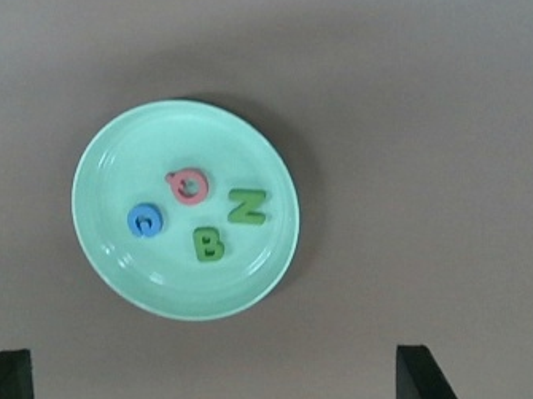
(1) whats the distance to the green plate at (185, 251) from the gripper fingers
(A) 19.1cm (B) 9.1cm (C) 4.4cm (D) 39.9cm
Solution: (D)
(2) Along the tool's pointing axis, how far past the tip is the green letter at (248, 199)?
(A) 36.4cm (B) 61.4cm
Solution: (A)
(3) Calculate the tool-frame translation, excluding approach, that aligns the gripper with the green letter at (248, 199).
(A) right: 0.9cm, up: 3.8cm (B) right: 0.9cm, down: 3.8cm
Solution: (B)
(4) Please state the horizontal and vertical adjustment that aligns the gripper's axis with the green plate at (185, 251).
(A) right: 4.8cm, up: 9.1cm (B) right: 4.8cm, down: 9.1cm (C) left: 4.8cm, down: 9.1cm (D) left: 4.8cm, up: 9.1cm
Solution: (C)
